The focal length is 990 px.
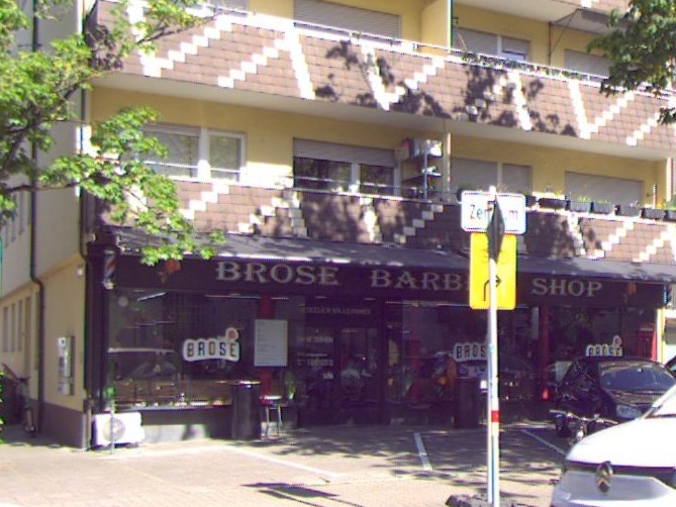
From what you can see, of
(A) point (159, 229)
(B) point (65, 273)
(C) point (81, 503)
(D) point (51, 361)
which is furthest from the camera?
(D) point (51, 361)

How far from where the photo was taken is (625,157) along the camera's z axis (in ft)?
76.5

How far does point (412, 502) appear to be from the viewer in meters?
10.4

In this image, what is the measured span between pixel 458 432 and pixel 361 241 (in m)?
3.81

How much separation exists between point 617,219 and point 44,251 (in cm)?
1184

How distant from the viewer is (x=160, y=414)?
737 inches

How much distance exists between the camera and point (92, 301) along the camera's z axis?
18.5m

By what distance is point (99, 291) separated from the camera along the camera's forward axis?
1828cm

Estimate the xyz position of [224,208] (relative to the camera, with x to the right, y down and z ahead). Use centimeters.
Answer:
(-191, -72, 1791)

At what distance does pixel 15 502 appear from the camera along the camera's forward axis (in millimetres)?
10814

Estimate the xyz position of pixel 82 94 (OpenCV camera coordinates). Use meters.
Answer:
(-4.35, -2.63, 18.43)

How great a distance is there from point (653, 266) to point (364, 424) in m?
6.96

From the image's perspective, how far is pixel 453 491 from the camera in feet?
36.0

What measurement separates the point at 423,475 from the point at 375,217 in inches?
297

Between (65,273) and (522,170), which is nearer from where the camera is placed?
(65,273)

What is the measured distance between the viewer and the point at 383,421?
20356 mm

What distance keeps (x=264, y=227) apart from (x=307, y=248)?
3.52 feet

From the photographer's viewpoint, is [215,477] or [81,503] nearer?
[81,503]

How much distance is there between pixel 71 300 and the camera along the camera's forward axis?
62.4 feet

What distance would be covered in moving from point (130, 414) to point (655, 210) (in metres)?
11.8

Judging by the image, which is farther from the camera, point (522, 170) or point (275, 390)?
point (522, 170)

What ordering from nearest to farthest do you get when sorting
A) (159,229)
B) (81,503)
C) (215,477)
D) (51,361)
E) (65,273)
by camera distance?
(81,503) < (215,477) < (159,229) < (65,273) < (51,361)

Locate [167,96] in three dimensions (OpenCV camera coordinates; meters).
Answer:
(-3.04, -2.75, 19.18)
